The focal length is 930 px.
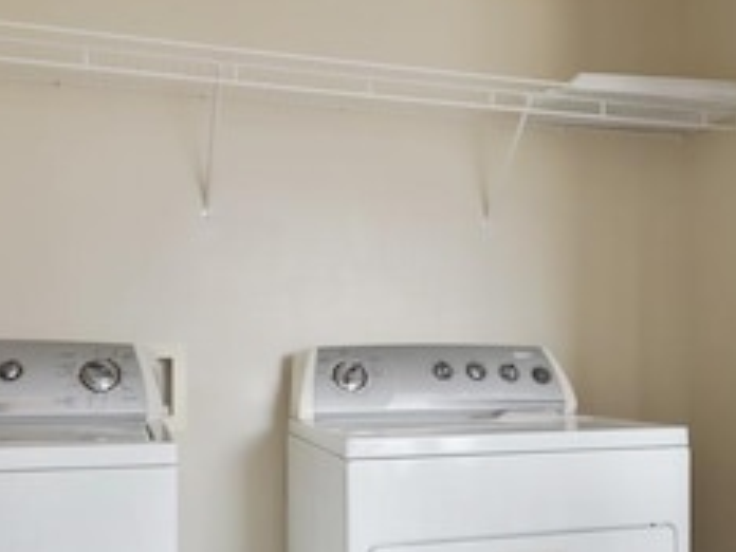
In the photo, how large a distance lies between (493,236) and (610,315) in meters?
0.44

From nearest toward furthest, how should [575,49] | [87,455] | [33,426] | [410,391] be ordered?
1. [87,455]
2. [33,426]
3. [410,391]
4. [575,49]

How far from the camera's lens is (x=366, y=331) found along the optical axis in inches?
98.2

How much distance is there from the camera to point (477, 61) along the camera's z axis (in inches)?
105

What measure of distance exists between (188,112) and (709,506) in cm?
177

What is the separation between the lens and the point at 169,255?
2.38 metres

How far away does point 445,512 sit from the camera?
1.72 m

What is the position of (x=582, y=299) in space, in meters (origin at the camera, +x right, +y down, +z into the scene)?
(0.63, 0.08, 2.69)

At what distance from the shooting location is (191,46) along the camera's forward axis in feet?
7.10

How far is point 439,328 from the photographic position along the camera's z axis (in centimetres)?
255

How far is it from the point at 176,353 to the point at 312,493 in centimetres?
57

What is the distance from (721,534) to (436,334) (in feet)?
3.25

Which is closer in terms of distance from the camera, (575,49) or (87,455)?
(87,455)

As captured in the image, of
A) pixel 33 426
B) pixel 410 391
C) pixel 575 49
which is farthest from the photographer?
pixel 575 49

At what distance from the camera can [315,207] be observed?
2.49 meters

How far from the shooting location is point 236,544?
2352 mm

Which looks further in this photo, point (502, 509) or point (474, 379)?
point (474, 379)

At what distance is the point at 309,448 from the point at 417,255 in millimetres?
746

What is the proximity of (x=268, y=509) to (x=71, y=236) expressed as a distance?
0.82m

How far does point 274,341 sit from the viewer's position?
2426 millimetres

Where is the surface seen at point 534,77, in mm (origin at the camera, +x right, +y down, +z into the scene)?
(488, -557, 2726)

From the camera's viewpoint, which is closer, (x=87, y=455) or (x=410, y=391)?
(x=87, y=455)

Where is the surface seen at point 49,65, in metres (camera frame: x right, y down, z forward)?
(-0.69, -0.45, 2.20)
